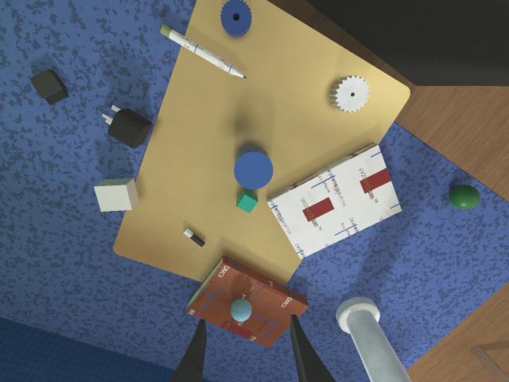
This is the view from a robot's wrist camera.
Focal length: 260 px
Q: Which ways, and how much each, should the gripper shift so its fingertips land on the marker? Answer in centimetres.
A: left: 5.5 / up: 16.1 / forward: 29.8
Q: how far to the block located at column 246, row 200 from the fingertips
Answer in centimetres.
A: 29.0
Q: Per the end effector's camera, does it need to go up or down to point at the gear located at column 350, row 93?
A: up
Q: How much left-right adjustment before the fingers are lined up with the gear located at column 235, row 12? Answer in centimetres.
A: left: 0.7
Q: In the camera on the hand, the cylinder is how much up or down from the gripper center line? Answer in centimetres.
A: up: 0.5
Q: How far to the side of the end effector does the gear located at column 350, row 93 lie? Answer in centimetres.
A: right: 15.5
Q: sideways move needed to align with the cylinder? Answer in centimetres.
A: right: 1.4
